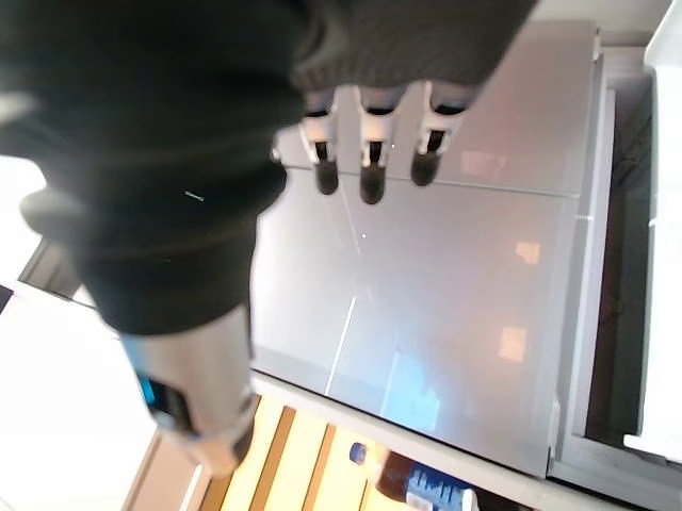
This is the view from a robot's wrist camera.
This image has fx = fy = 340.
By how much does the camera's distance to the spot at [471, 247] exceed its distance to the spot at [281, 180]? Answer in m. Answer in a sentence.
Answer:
The distance from the camera to the spot at [471, 247] exceeds that to the spot at [281, 180] by 0.43m.
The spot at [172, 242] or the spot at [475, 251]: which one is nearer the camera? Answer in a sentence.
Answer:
For the spot at [172, 242] versus the spot at [475, 251], closer to the camera is the spot at [172, 242].
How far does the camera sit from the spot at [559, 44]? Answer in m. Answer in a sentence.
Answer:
The camera sees the spot at [559, 44] at a depth of 0.57m.
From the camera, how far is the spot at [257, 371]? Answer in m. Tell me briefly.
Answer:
Measured from the camera, the spot at [257, 371] is 0.55m away.
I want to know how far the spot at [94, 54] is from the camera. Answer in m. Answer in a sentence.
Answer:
The distance from the camera to the spot at [94, 54] is 0.04m.
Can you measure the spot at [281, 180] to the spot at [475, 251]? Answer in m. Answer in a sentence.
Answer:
Between the spot at [281, 180] and the spot at [475, 251], the distance is 0.49m.
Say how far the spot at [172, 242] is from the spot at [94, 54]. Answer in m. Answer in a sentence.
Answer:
The Euclidean distance from the spot at [172, 242] to the spot at [94, 54] measures 0.03m.
